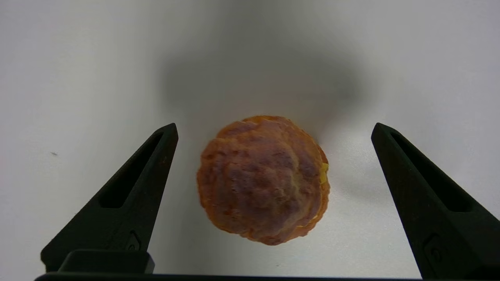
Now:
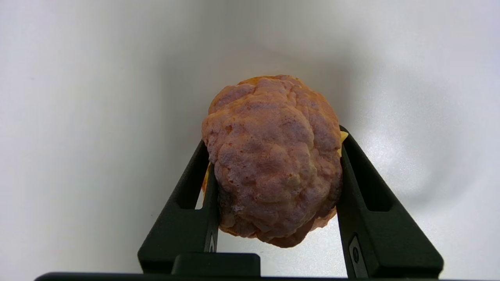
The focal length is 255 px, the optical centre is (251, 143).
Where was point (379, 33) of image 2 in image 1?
[366, 82]
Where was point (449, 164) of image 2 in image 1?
hidden
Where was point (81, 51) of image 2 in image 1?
[131, 100]
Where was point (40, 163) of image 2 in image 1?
[92, 188]
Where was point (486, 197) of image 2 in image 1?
hidden
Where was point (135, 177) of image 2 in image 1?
[167, 200]
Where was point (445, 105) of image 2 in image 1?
[426, 138]
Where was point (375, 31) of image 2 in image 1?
[363, 80]
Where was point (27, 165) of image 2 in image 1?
[82, 190]
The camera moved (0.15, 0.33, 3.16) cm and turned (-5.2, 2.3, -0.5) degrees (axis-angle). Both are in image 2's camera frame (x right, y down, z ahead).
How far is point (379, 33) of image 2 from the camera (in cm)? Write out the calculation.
Match in image 1: (366, 82)
Lens distortion: small
Without the rotation = (366, 82) rotated by (5.2, -2.3, 0.5) degrees = (357, 59)
Shift in y = 59 − 33 = 26 px
Pixels from centre = 59 − 143 = -84 px
Depth = (focal length × move down − pixels from centre × move ahead) / shift = (255 × 0.33 − (-84) × 3.16) / 26 = (84.15 − (-265.44)) / 26 = 349.59 / 26 = 13.4 cm
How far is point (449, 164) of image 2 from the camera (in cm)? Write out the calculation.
Match in image 1: hidden, so can't triangulate
Depth ≈ 15.5 cm
